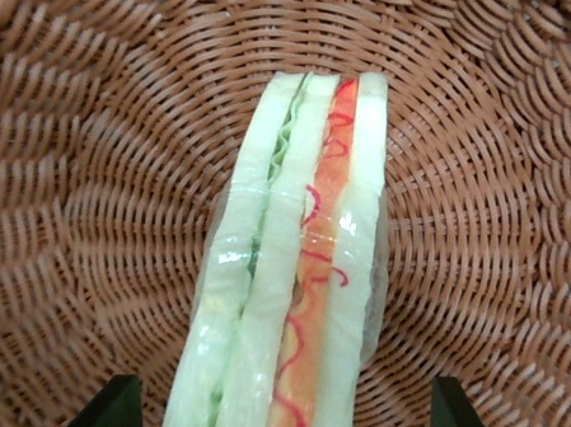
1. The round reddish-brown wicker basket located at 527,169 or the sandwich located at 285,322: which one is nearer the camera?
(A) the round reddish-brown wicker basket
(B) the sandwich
B
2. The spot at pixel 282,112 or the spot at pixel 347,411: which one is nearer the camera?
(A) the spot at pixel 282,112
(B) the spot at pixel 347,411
B
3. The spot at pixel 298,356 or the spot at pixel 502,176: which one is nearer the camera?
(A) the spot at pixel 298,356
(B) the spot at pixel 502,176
A
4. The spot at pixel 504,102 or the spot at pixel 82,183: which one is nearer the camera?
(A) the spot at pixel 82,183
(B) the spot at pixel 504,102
B
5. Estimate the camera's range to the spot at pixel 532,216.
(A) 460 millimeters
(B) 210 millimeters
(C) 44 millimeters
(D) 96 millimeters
B
